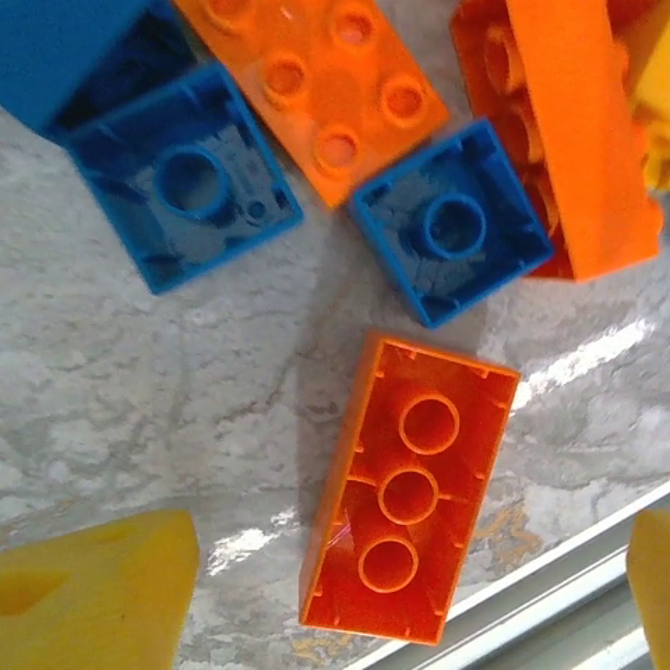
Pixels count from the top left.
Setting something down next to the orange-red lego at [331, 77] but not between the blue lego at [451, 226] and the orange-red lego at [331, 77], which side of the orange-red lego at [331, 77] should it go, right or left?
Left.
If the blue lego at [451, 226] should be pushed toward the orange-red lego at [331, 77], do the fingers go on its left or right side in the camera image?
Right.
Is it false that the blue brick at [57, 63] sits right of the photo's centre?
Yes.
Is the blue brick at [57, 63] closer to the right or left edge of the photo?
Left.
